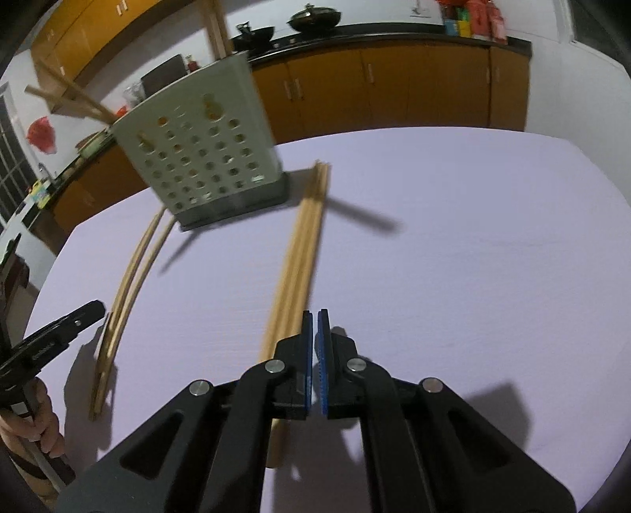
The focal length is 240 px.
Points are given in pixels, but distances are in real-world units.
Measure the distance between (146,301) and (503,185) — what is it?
375mm

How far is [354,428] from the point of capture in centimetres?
10.2

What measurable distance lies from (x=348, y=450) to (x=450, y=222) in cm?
17.4

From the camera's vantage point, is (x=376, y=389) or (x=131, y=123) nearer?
(x=376, y=389)

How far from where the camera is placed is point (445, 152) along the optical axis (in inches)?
9.40

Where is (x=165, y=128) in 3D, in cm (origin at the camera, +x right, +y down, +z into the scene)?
(-12.6, -10.7, 15.4)

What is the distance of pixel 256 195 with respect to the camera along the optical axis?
0.228m

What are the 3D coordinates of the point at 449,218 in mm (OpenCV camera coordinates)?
(110, -32, 176)

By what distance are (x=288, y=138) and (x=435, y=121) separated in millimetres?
902

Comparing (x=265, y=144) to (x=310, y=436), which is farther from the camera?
(x=265, y=144)

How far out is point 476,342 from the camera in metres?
0.113

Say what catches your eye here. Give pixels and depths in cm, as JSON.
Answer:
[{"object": "holder", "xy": [201, 142], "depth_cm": 17.3}]

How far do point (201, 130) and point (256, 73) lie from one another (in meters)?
1.188

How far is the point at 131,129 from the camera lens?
0.473ft

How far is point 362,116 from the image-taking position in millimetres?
1181

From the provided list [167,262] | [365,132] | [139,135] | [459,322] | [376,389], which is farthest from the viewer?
[365,132]

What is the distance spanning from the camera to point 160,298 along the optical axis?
0.623 feet

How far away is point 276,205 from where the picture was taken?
23.3cm
